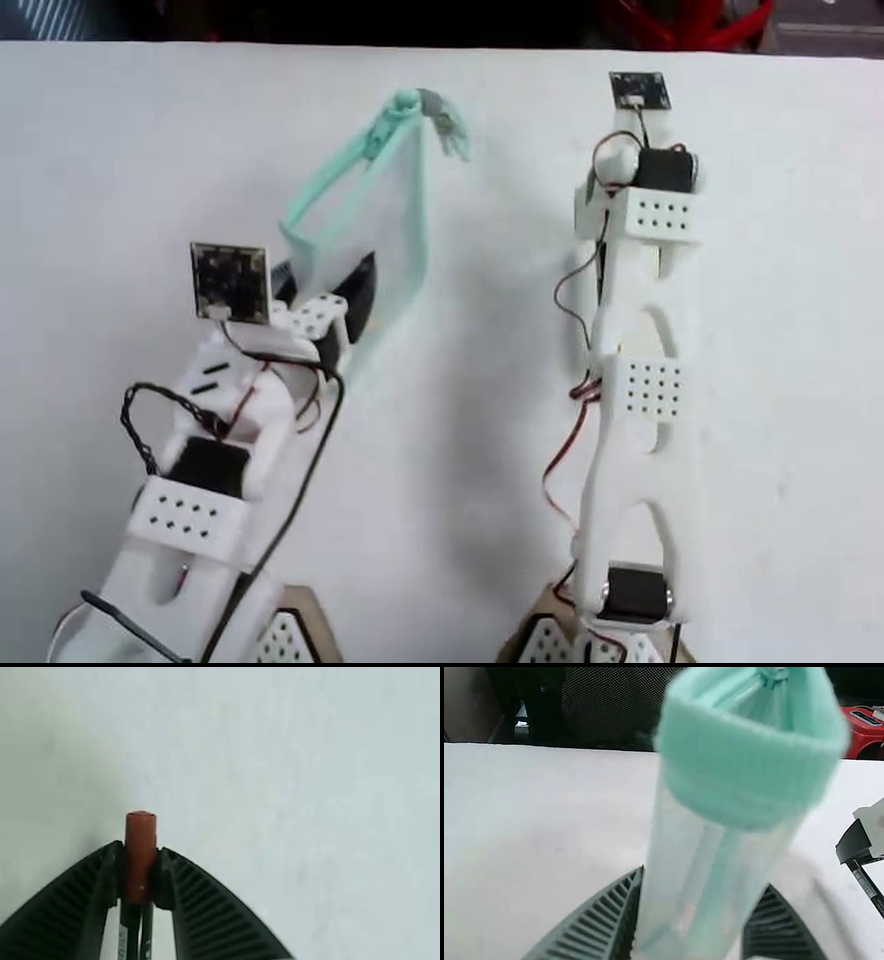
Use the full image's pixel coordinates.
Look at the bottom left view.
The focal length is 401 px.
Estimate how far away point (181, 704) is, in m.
0.144
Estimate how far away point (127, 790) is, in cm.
14.9
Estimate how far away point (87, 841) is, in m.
0.152
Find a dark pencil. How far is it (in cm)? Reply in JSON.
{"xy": [138, 833], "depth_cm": 13.0}
